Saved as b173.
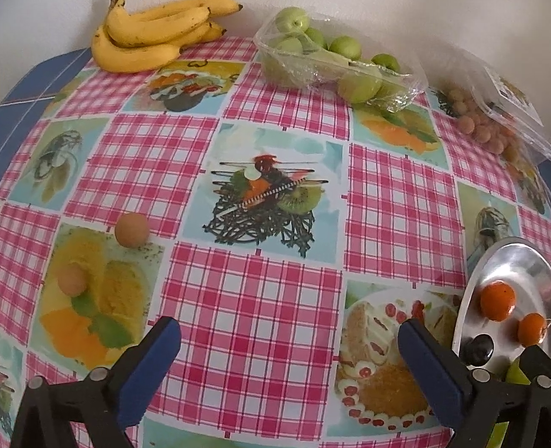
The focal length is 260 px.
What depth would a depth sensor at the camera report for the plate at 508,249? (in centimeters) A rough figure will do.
17

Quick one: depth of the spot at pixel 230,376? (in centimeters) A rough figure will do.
15

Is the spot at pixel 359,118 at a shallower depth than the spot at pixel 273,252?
no

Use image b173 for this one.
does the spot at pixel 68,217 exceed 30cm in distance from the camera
no

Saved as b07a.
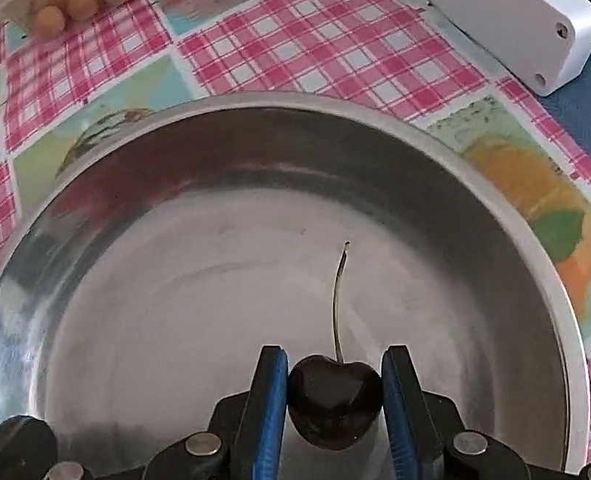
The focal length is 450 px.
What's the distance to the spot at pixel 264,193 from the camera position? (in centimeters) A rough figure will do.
19

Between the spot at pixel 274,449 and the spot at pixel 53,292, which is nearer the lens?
spot at pixel 274,449

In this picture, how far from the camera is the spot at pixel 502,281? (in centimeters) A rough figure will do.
14

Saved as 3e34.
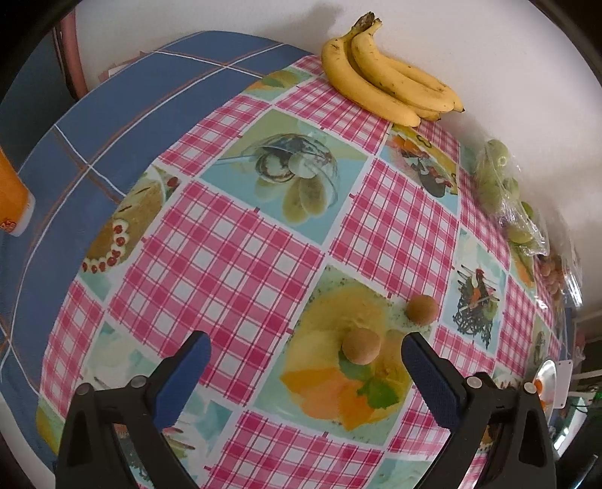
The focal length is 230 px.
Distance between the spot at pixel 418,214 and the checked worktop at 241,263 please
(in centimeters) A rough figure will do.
17

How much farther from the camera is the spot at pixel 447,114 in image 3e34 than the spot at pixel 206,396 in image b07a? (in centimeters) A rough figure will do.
11

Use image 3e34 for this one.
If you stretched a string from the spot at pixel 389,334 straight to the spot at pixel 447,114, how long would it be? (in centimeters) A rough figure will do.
37

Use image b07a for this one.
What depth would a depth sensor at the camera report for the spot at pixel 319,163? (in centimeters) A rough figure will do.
18

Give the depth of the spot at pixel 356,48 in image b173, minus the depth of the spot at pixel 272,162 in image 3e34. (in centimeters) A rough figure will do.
8

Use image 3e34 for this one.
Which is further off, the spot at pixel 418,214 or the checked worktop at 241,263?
spot at pixel 418,214

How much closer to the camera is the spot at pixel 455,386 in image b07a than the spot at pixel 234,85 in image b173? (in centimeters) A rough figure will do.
12

